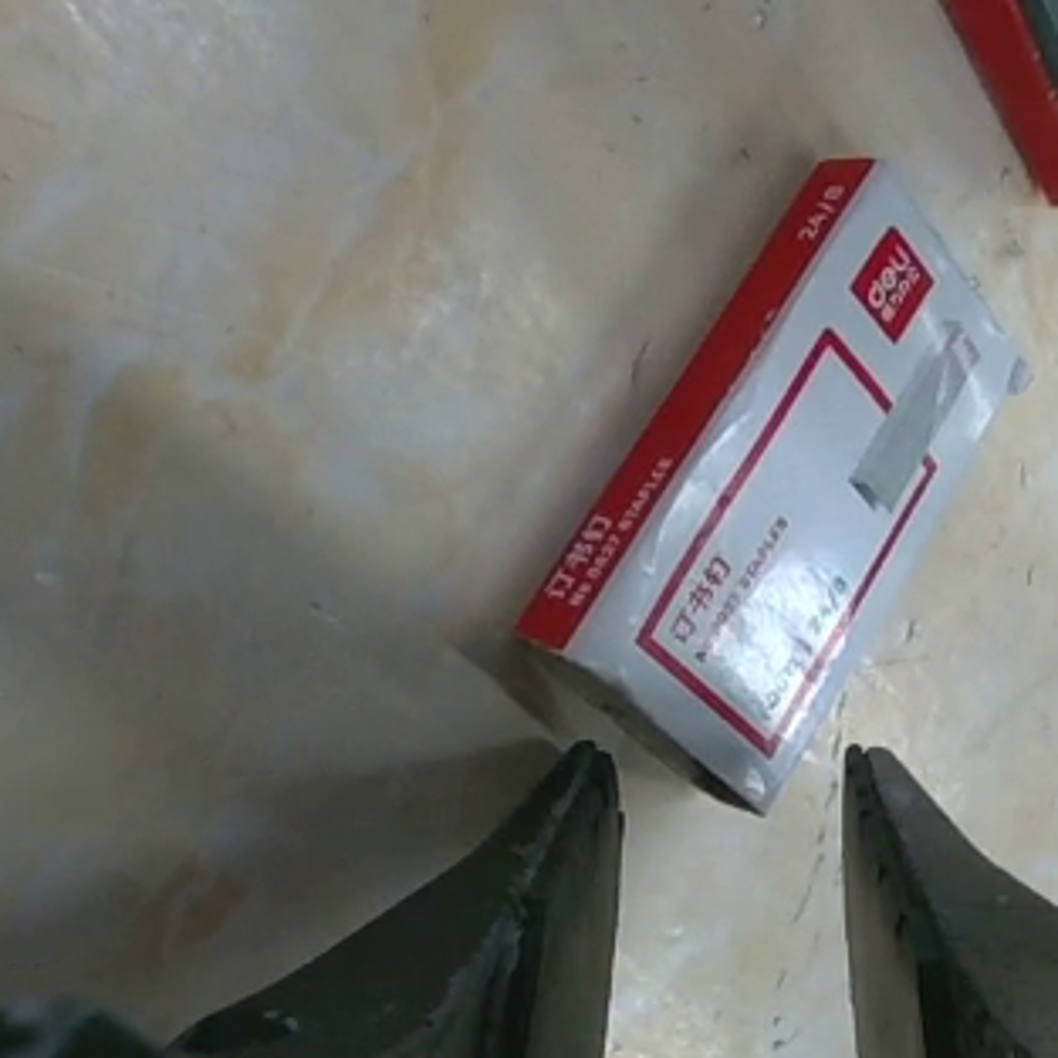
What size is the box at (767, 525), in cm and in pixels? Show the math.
Actual span ≈ 6.8 cm
Opposite edges: (633, 729), (946, 255)
Span in pixels = √((946 − 633)² + (729 − 255)²) = 568 px
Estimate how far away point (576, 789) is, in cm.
12.8
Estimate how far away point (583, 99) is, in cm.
13.5
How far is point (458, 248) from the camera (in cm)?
12.8
